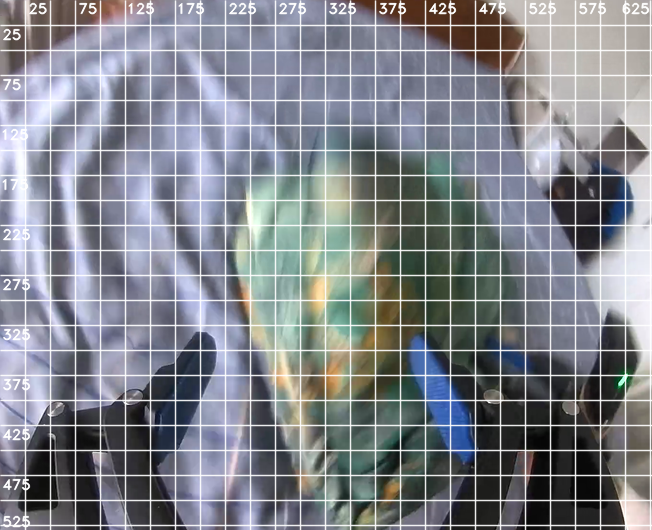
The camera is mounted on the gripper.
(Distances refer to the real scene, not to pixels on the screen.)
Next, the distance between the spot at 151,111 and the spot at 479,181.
0.653 m.

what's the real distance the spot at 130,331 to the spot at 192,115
0.282 m.

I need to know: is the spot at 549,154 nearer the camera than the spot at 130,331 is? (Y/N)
N.

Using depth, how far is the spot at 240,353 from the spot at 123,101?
0.374 m.

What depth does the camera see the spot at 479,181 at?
0.593 m.

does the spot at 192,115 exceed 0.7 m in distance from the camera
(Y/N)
N.

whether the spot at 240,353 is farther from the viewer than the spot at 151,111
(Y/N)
N.

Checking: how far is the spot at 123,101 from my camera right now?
0.291 m.

